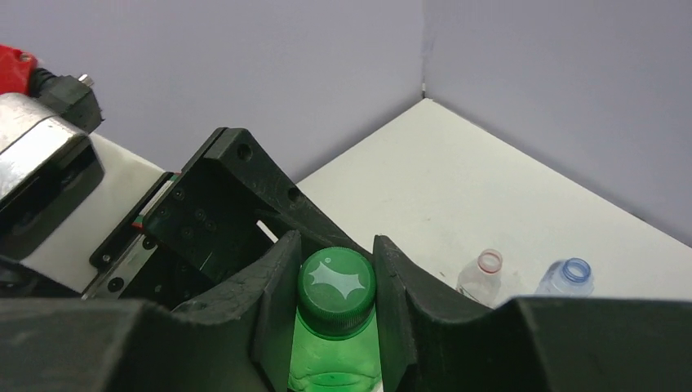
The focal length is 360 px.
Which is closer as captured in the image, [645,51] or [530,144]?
[645,51]

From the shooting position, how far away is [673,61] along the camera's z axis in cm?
48.6

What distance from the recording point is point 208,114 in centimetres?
63.0

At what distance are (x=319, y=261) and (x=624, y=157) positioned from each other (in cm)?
70.6

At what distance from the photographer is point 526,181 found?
75.4 cm

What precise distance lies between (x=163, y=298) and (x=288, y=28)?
584 mm

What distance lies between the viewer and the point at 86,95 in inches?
4.72

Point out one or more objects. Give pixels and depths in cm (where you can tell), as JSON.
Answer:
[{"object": "white table", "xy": [490, 188], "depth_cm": 75.9}, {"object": "red ring", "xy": [487, 267]}]

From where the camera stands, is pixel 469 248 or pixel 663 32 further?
pixel 469 248

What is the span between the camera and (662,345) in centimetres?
3.1

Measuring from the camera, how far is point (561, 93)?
645 mm

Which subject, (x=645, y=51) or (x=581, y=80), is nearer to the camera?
(x=645, y=51)

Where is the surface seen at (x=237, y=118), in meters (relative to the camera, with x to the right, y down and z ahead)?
(-0.201, -0.145, 0.669)

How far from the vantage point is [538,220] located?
0.694 m

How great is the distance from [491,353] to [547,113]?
2.562 feet

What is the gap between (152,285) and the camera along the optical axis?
15.2 cm

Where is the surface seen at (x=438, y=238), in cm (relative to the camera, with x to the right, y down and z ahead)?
(19.0, 8.5, 70.8)

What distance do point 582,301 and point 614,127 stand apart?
2.408 ft
